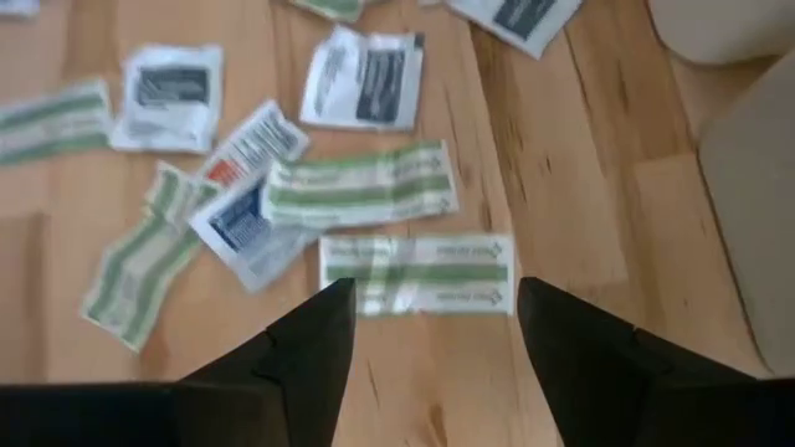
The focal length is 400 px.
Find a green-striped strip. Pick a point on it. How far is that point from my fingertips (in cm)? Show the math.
Where the fingertips would meet: at (444, 291), depth ~ 10.9 cm
Green-striped strip: at (416, 273), depth ~ 17.4 cm
Ahead = object depth - fingertip depth = 17.4 - 10.9 = 6.5 cm
Right of the fingertips ~ -0.6 cm
Down from the fingertips ~ 0.3 cm
Distance = sqrt(ahead**2 + right**2 + down**2) = sqrt(6.5**2 + (-0.6)**2 + 0.3**2) = 6.5 cm
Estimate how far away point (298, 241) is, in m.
0.179
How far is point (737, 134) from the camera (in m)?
0.153
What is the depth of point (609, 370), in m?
0.067
